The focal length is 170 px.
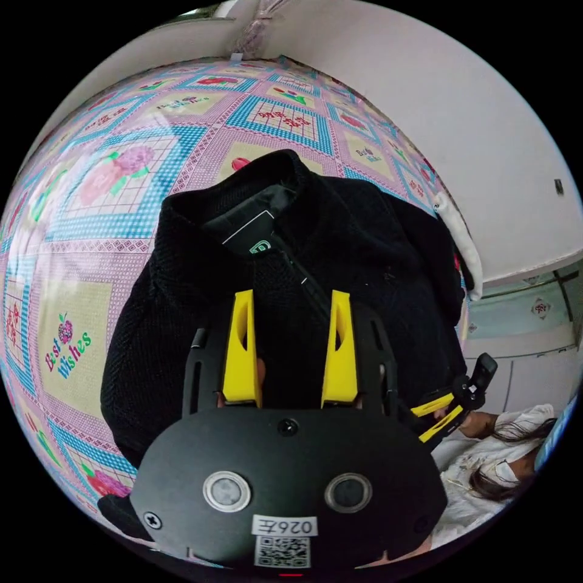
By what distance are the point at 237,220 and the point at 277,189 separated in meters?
0.061

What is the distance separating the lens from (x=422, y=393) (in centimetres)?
21.3

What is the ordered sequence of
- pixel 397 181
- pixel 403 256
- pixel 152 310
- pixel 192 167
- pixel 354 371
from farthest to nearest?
pixel 397 181
pixel 403 256
pixel 192 167
pixel 152 310
pixel 354 371

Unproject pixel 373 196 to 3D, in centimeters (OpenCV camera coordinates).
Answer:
(11.9, -15.1, 21.6)

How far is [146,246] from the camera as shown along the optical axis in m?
0.125

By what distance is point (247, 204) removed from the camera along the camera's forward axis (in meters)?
0.160

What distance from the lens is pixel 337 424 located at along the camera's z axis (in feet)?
0.151

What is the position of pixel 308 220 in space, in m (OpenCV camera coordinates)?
(0.013, -0.076, 0.160)

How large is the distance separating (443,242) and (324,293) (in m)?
0.244

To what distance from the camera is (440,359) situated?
0.245m

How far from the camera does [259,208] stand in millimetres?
163

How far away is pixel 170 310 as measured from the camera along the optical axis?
11.2 centimetres

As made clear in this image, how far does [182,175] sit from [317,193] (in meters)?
0.162

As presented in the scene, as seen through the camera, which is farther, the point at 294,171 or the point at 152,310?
the point at 294,171

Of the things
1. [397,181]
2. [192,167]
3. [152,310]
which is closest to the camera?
[152,310]

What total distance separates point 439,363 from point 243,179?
0.433 meters

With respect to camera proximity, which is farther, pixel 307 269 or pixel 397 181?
pixel 397 181

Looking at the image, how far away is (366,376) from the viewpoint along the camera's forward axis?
67 millimetres

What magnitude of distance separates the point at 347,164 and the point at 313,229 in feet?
0.778

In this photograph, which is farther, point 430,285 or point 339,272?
point 430,285

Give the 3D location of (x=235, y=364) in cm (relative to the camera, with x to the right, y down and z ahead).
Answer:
(-2.7, 3.1, 7.2)

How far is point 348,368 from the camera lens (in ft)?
0.235

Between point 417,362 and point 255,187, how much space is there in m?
0.327
